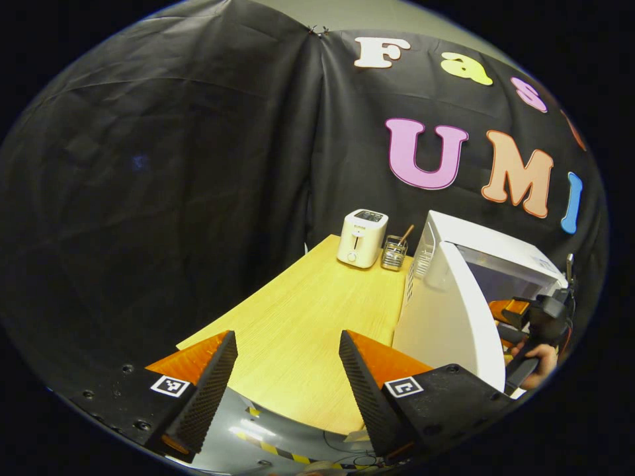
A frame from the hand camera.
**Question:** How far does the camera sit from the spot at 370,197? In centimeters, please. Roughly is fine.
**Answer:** Maybe 83 cm.

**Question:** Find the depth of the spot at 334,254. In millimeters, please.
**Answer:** Around 721 mm.

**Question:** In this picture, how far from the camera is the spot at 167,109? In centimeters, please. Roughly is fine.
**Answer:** 30 cm.

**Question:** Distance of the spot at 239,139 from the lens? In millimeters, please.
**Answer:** 509 mm from the camera.

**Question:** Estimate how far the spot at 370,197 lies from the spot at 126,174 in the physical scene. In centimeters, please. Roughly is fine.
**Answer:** They're about 81 cm apart.

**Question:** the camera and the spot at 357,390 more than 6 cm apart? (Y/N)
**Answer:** Y

